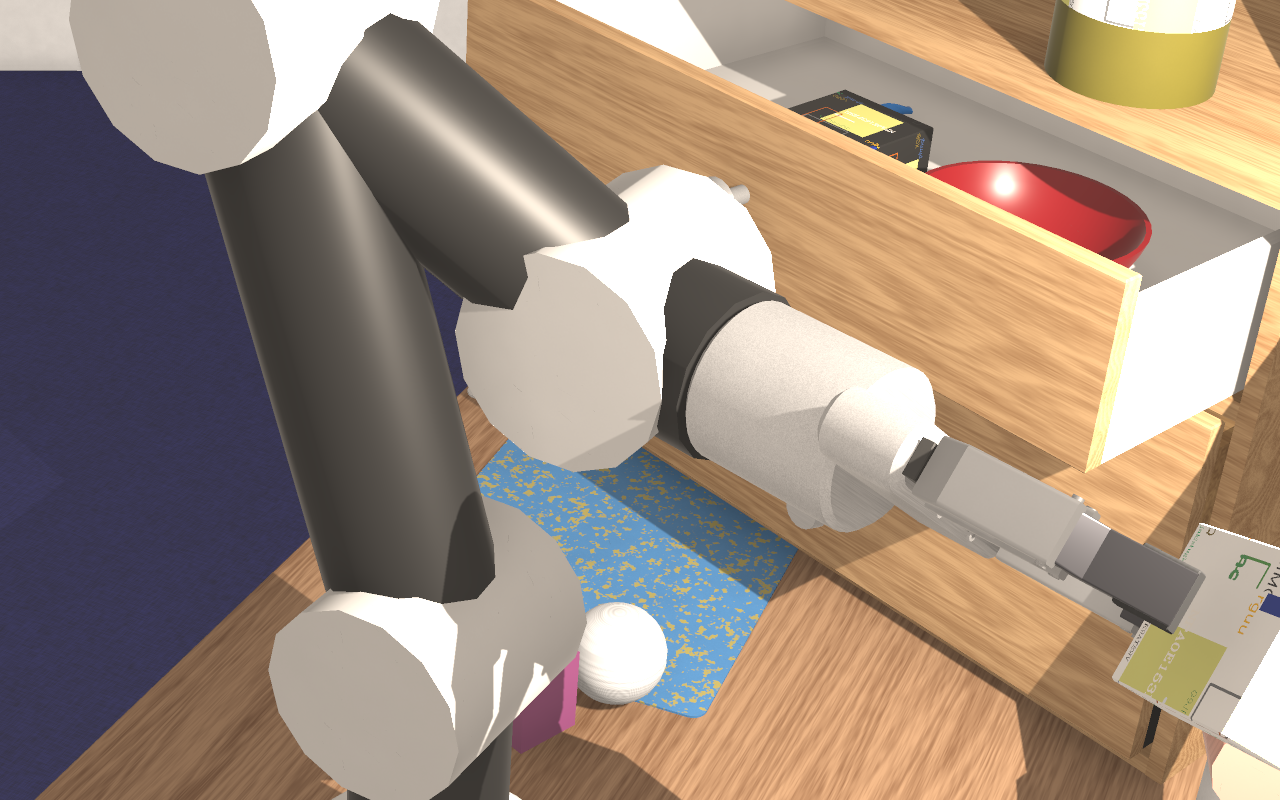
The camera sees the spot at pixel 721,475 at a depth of 131 centimeters.
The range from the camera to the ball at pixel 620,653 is 112 centimeters.
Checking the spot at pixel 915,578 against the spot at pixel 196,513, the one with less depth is the spot at pixel 915,578.
